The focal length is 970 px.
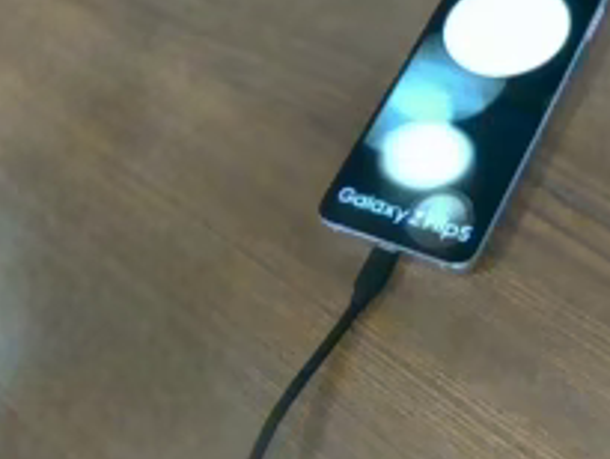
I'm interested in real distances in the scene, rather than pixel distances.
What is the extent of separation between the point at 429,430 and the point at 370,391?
0.027 meters

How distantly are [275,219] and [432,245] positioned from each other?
72 mm

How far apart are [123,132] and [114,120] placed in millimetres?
10

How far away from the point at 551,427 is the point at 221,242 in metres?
0.157

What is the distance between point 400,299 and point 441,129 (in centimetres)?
7.8

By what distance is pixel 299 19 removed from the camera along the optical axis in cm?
46.9

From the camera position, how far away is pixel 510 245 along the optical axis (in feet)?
1.220

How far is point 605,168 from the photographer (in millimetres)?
377

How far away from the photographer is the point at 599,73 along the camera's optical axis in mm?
403

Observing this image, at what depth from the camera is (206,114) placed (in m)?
0.452

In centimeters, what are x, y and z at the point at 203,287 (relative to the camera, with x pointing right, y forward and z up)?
(-4.0, 40.2, -2.3)

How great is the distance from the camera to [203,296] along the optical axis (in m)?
0.399

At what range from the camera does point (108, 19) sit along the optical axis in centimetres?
50.6

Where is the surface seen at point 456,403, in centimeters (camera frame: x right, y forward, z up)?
(5.5, 34.5, -6.2)

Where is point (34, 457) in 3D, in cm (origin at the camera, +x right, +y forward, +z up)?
(-10.2, 38.3, -8.7)

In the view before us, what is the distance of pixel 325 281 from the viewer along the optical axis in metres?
0.386

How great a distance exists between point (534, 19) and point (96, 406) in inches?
9.68

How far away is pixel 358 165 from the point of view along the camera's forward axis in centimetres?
40.6
